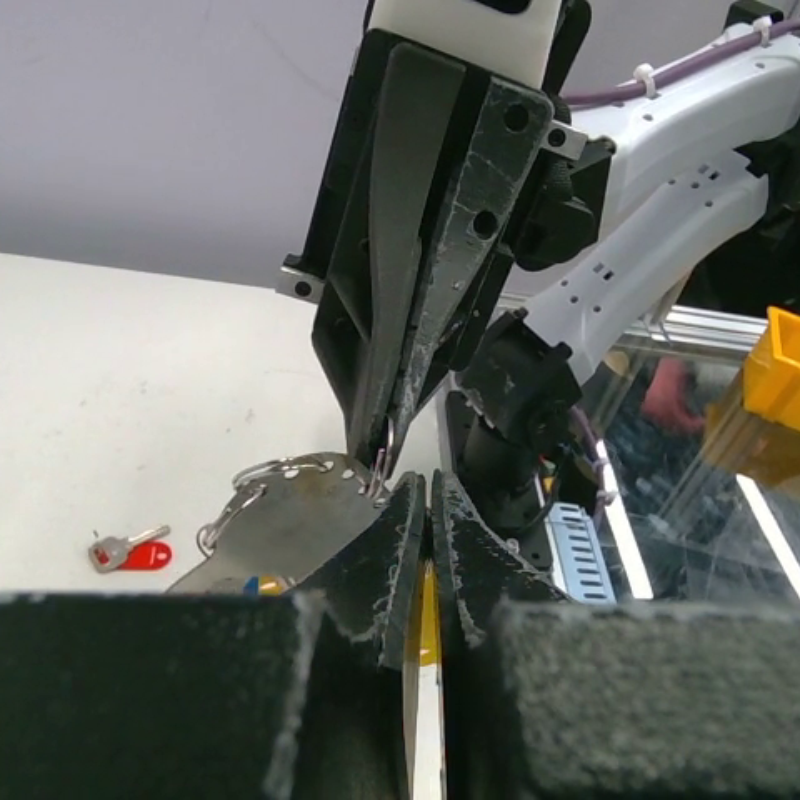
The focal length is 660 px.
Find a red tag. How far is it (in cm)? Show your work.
Location: (152, 557)
Opposite edges: (129, 556), (170, 556)
Size in the image = 170 - 129 = 41 px
Physical size ~ 2.7 cm
Distance from the camera = focal length * physical size / size in the image = 660 * 2.7 / 41 = 43.5 cm
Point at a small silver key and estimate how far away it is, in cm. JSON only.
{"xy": [107, 554], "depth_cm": 43.6}
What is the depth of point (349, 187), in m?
0.215
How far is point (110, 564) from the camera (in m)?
0.431
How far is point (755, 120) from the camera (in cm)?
40.7
